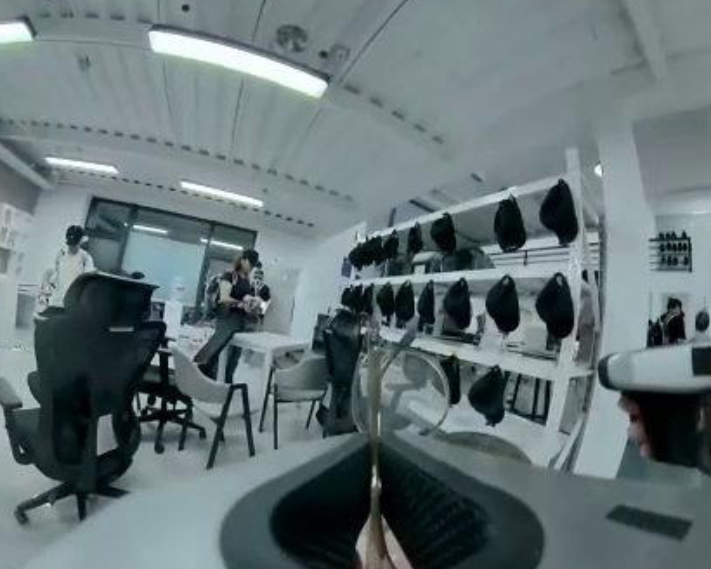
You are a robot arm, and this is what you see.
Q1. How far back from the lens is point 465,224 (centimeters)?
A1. 169.1 cm.

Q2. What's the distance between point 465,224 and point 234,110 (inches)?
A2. 95.6 in.

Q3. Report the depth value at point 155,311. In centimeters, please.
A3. 401.2 cm.

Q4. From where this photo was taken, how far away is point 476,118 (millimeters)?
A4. 1942 mm.

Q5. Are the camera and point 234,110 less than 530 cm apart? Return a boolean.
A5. True

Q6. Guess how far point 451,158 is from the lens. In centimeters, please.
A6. 233.2 cm.

